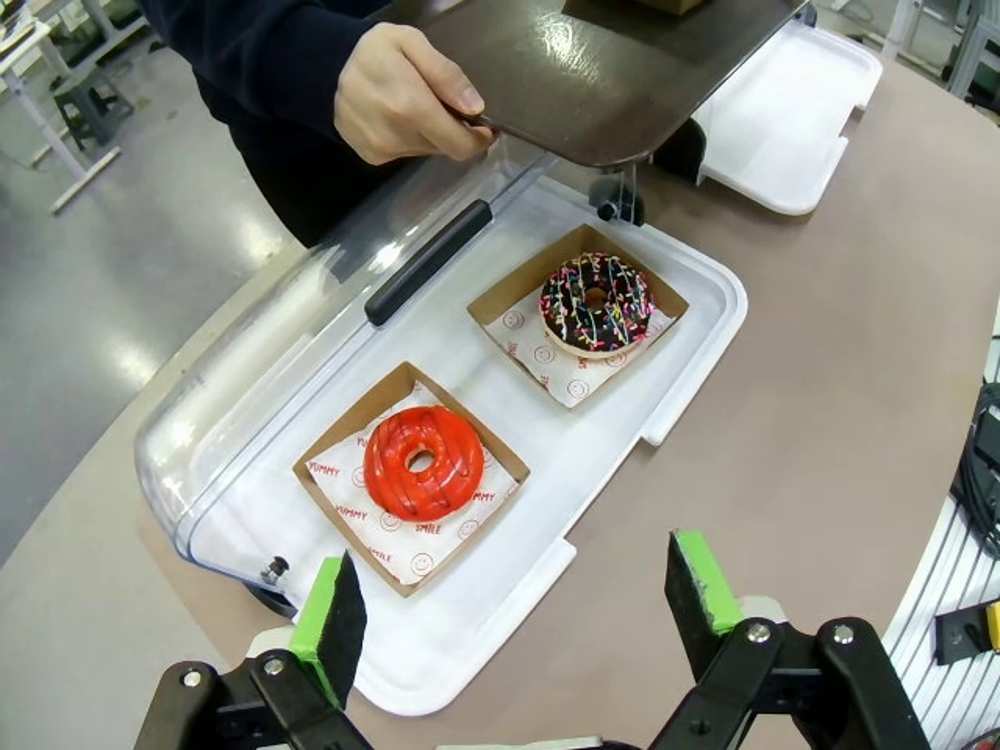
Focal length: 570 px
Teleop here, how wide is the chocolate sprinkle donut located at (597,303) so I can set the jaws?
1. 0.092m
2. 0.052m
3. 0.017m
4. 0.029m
1.
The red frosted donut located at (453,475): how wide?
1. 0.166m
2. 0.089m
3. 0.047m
2.
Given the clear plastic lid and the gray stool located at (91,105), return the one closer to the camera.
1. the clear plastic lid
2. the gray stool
1.
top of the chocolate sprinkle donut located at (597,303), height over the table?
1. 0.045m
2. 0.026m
1.
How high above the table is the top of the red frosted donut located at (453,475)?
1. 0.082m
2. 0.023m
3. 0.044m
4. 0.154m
3.
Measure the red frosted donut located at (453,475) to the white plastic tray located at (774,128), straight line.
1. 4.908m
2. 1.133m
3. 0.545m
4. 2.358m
3.
